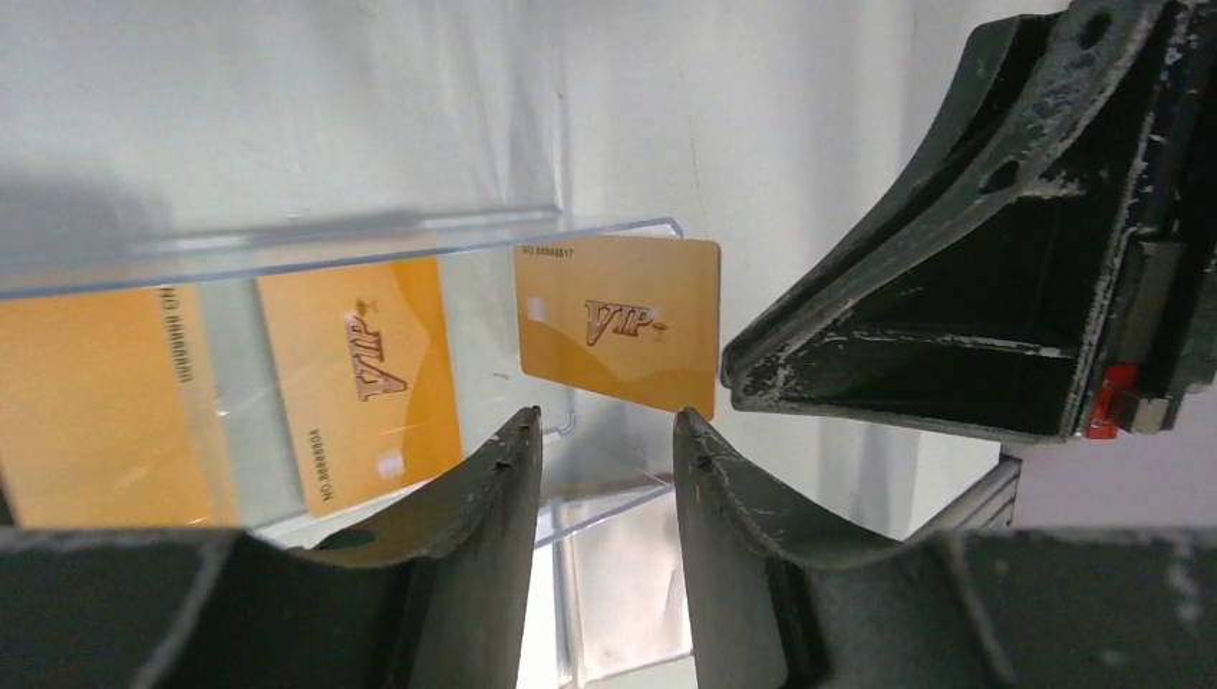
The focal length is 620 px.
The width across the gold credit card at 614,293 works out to 1.9 inches.
